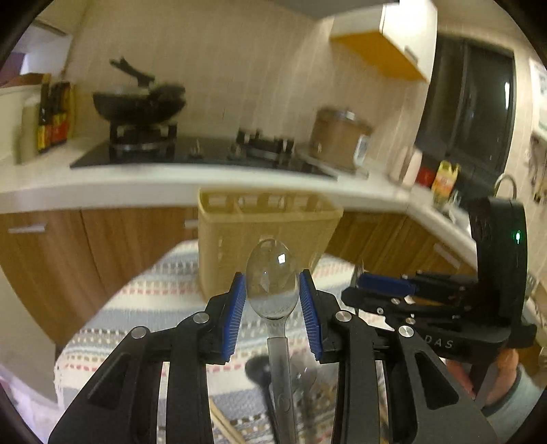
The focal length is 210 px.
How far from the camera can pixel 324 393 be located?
0.191 meters

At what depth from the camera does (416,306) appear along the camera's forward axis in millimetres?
115

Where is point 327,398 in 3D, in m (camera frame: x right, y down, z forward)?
(0.065, 0.209, 0.185)

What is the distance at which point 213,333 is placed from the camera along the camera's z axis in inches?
2.87

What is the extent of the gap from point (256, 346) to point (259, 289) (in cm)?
17.0

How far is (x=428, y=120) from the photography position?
1137 mm

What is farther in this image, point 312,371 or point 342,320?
point 312,371

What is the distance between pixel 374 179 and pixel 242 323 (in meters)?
0.866

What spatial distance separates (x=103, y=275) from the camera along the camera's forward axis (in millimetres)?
370

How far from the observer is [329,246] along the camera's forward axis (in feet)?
2.211

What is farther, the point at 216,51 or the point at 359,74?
the point at 359,74

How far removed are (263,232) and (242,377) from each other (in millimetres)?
176

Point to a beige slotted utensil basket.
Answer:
(266,235)

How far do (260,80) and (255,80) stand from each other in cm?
2.5

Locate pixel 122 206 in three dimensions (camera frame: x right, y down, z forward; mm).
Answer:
(-274, -37, 309)

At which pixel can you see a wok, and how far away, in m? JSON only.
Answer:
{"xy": [139, 102], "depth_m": 0.356}

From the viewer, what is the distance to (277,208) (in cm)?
31.1

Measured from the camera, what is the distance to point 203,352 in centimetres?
6.3

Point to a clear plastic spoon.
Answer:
(271,273)

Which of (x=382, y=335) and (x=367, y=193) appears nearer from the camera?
(x=382, y=335)
